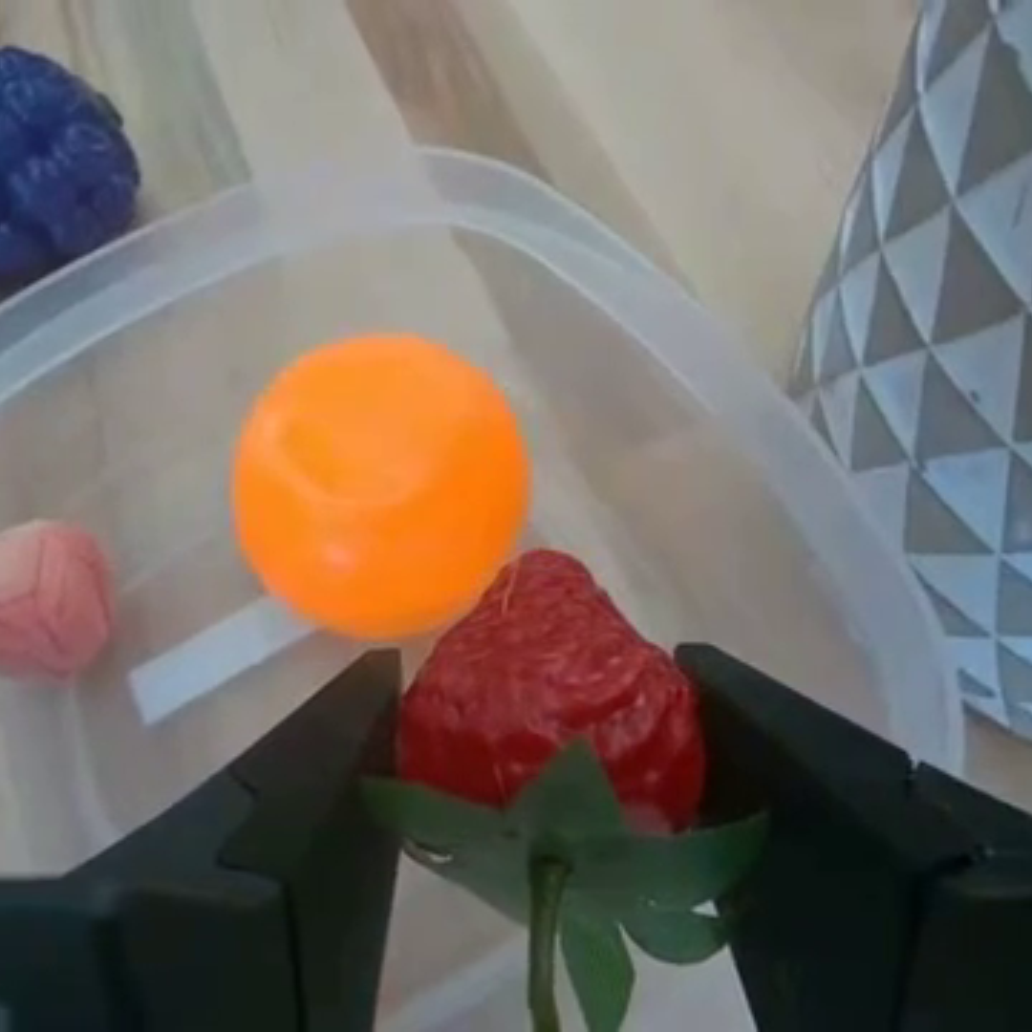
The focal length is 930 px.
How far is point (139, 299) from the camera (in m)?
0.24
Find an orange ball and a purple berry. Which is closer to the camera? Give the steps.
Orange ball: at (379, 480), depth ≈ 14.7 cm
Purple berry: at (10, 173), depth ≈ 21.1 cm
Comparison: 14.7 < 21.1
Closer to the camera: orange ball
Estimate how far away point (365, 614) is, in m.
0.16
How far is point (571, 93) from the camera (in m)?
0.25
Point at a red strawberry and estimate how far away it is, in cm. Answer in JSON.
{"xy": [551, 698], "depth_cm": 8.7}
